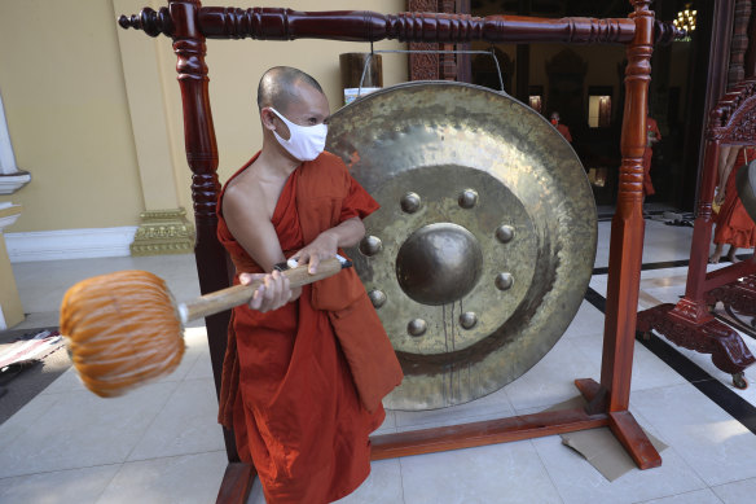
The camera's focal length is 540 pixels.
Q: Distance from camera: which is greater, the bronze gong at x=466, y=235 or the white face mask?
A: The bronze gong
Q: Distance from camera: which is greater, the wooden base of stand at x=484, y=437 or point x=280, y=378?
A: The wooden base of stand at x=484, y=437
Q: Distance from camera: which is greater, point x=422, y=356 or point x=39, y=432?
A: Point x=39, y=432
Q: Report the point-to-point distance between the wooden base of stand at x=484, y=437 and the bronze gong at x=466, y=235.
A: 2.7 feet
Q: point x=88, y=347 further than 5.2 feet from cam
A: No
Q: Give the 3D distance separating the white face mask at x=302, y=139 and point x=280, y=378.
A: 2.1 feet
